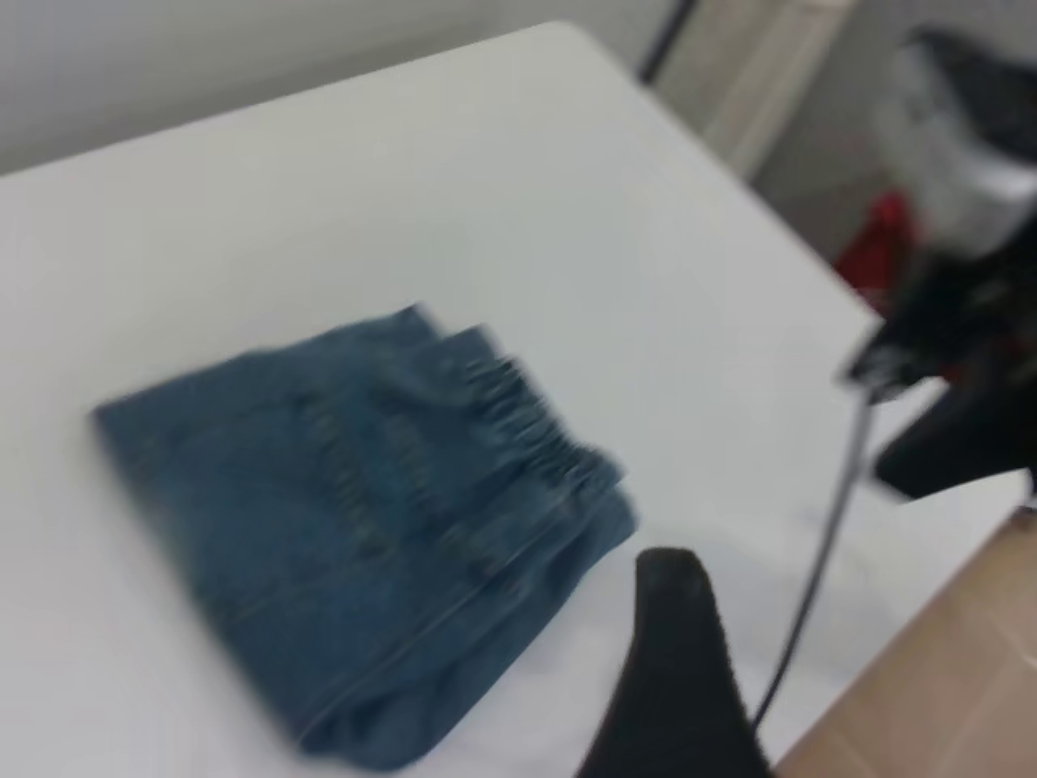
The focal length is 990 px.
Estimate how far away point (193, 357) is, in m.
0.657
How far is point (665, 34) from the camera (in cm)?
147.6
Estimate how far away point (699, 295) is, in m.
0.856
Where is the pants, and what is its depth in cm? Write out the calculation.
Position in the image: (357, 519)
Edge pixels: (205, 620), (534, 390)
Span in the image = sqrt((534 - 205)^2 + (620 - 390)^2) = 401 px
True span ≈ 26.5 cm
Distance = focal length * true span / span in the image = 990 * 26.5 / 401 = 65.4 cm
